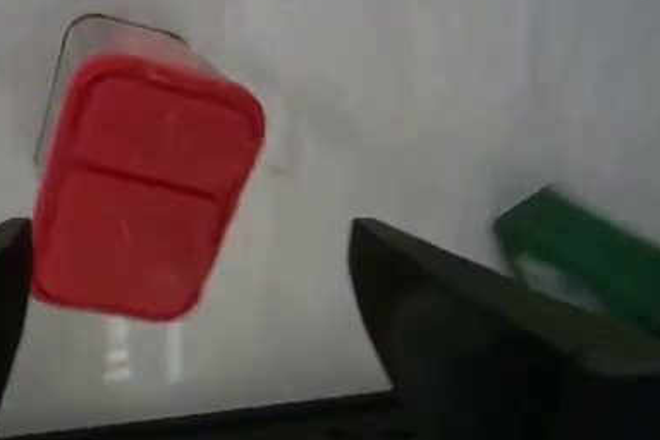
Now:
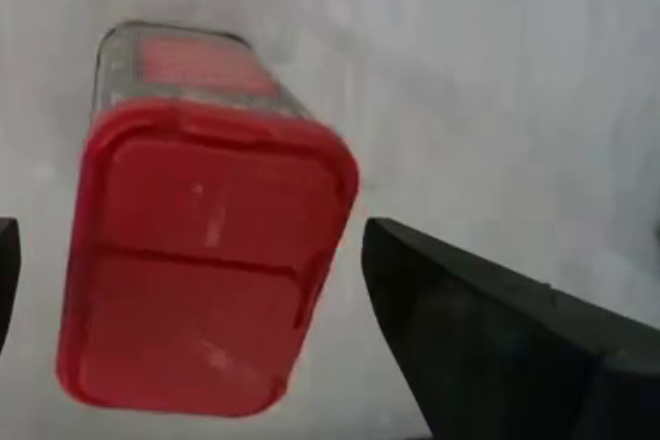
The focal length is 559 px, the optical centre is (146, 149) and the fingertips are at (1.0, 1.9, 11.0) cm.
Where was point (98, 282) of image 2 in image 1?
[66, 192]
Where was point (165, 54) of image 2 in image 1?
[125, 34]
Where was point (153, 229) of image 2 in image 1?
[115, 150]
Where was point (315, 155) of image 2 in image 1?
[238, 107]
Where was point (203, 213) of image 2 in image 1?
[154, 142]
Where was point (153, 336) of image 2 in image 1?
[106, 240]
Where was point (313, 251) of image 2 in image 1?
[229, 183]
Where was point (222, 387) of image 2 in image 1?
[150, 289]
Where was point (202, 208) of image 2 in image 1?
[151, 136]
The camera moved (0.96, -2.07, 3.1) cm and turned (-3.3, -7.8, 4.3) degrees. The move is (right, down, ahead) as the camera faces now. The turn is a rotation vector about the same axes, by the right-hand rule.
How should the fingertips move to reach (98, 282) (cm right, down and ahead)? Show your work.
Same point in image 1: (66, 192)
Lens distortion: small
With the camera's turn undone = (66, 192) rotated by (3.3, 7.8, -4.3) degrees = (145, 162)
Disparity in y = 162 - 282 = -120 px
Pixels from centre = 162 - 149 = 13 px
Depth = (focal length * move down - pixels from centre * move ahead) / disparity = (559 * (-2.07) - 13 * 3.1) / (-120) = (-1157.13 - 40.3) / (-120) = -1197.43 / (-120) = 10.0 cm
Right of the camera = (x - centre x) * depth / focal length = (98 - 146) * 10.0 / 559 = -0.9 cm
Down from the camera = (y - centre y) * depth / focal length = (282 - 149) * 10.0 / 559 = 2.4 cm
From the fingertips = (right, down, depth) - fingertips = (-0.9, 2.4, 10.0) - (1.0, 1.9, 11.0) = (-1.9, 0.5, -1.0) cm
If I closed now, would that point be between the fingertips? yes
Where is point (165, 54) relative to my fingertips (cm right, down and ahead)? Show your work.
Same point in image 1: (125, 34)
Lens distortion: small
With the camera's turn undone = (125, 34) rotated by (3.3, 7.8, -4.3) degrees = (192, -1)
Disparity in y = -1 - 54 = -55 px
Pixels from centre = -1 - 149 = -150 px
Depth = (focal length * move down - pixels from centre * move ahead) / disparity = (559 * (-2.07) - (-150) * 3.1) / (-55) = (-1157.13 - (-465)) / (-55) = -692.13 / (-55) = 12.6 cm
Right of the camera = (x - centre x) * depth / focal length = (165 - 146) * 12.6 / 559 = 0.4 cm
Down from the camera = (y - centre y) * depth / focal length = (54 - 149) * 12.6 / 559 = -2.1 cm
From the fingertips = (right, down, depth) - fingertips = (0.4, -2.1, 12.6) - (1.0, 1.9, 11.0) = (-0.6, -4.0, 1.6) cm
If I closed now, would that point be between the fingertips? no
